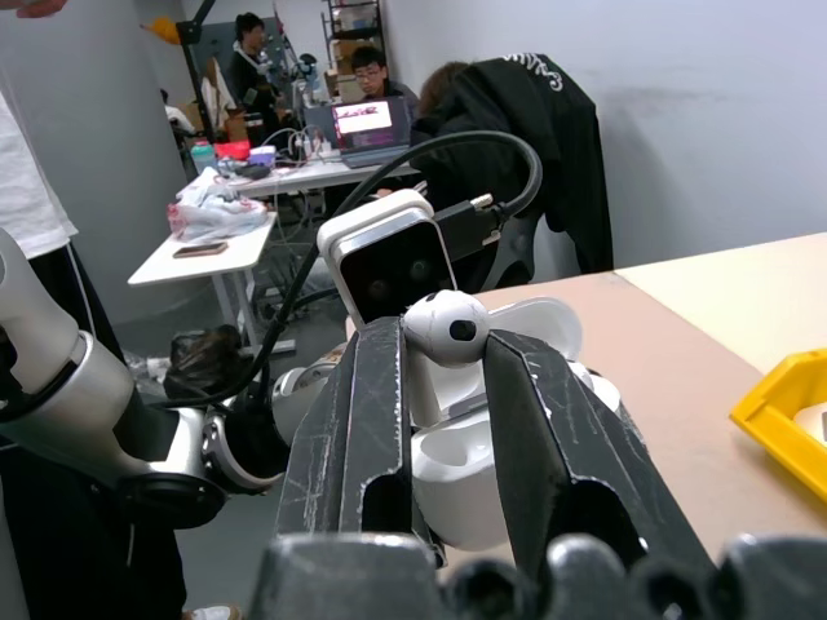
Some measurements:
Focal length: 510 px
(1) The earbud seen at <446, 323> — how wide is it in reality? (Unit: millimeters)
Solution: Edge to edge, the earbud seen at <446, 323> spans 16 mm.
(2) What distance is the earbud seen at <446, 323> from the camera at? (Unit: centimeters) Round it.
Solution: The earbud seen at <446, 323> appears at a camera distance of 10 cm.
